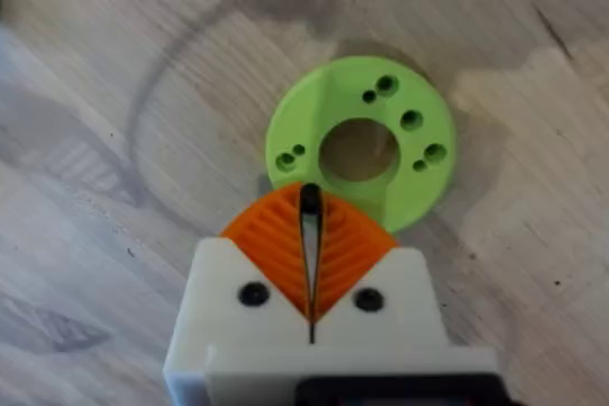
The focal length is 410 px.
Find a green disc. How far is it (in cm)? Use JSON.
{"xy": [431, 179], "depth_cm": 19.3}
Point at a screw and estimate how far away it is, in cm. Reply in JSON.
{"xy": [309, 203], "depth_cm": 18.2}
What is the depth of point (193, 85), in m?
0.21
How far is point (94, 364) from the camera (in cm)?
28.6
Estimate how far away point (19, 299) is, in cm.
26.9
